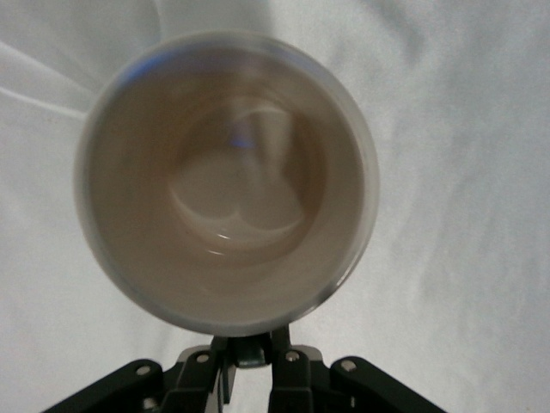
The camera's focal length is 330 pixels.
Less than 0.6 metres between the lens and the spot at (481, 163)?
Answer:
yep
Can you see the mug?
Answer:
yep
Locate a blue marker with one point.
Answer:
blue marker not found
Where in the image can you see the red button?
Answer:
not in frame
